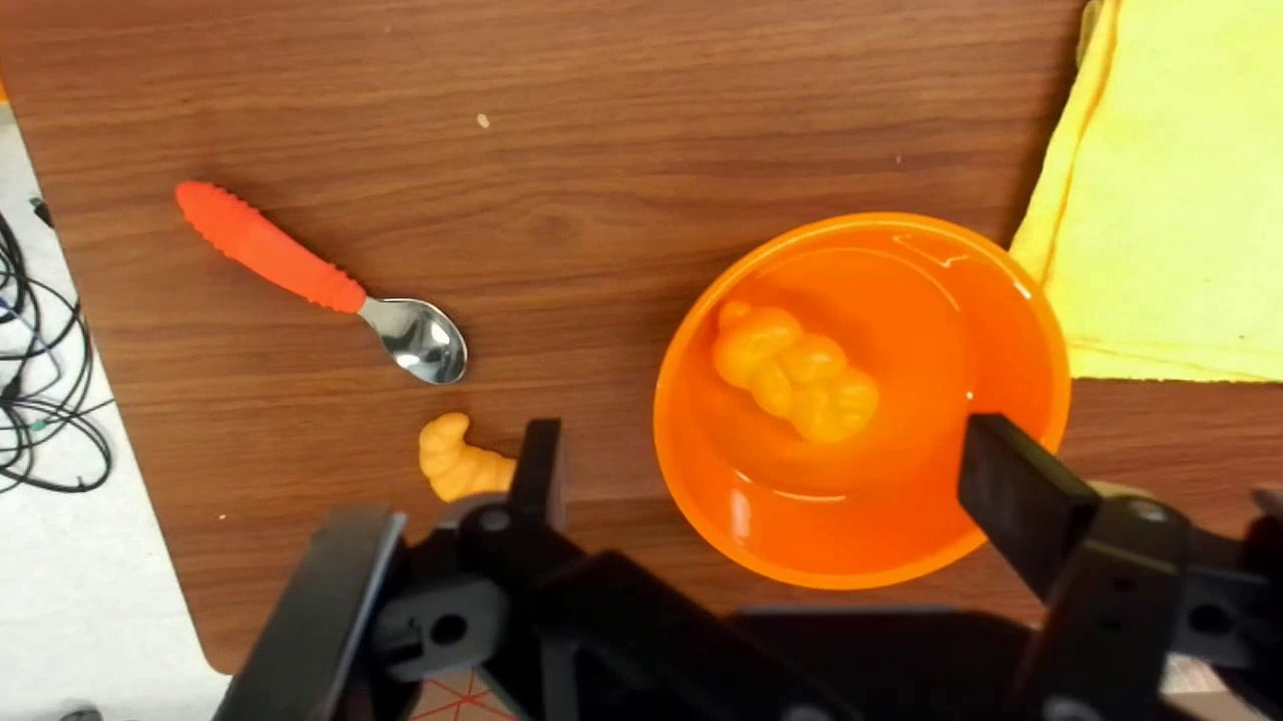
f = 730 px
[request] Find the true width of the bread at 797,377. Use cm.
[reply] 4.1
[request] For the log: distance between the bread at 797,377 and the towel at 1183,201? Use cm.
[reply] 16.9
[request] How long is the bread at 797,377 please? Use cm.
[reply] 8.0
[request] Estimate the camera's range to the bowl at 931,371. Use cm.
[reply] 32.8
